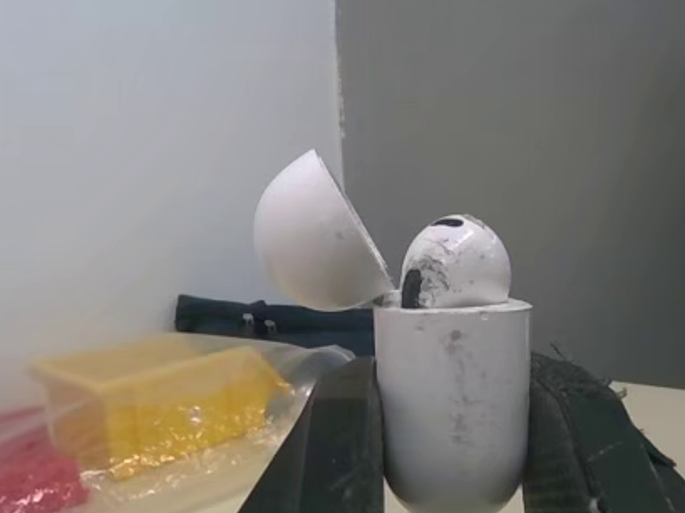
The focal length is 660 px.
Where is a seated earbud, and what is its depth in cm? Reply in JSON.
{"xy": [456, 260], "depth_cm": 8.2}
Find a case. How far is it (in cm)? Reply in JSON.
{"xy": [449, 406], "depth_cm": 7.8}
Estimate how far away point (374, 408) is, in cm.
8.0
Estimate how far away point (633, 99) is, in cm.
82.8
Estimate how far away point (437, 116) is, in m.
0.876
